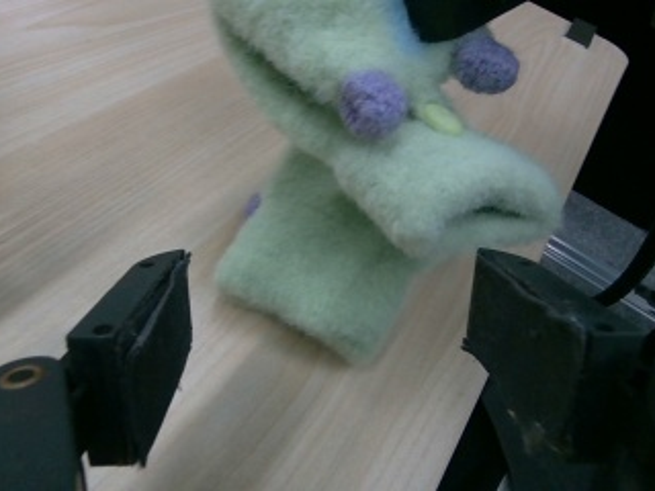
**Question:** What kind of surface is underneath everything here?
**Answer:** It's a light tabletop with a wood-grain look.

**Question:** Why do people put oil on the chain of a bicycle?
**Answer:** Oil reduces friction and wear and helps keep the chain from rusting.

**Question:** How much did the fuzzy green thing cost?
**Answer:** I can't tell from the photo.

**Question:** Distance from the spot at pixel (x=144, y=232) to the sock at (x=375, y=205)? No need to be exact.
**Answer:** 10 centimetres.

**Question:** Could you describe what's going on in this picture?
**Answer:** A fuzzy, pale green, sock-like item with purple pom-poms is above a light wood-grain tabletop. Two dark gripper fingers reach in from the left and right. Beyond the table's edge, the background is mostly dark.

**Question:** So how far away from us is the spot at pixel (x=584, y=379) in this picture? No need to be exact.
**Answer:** 7 centimetres.

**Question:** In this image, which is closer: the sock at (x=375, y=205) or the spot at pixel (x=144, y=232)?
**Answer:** The sock at (x=375, y=205).

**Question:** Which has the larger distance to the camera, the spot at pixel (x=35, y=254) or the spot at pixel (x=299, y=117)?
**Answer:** The spot at pixel (x=35, y=254).

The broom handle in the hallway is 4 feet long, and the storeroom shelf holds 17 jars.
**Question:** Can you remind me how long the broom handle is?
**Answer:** The broom handle is 4 feet long.

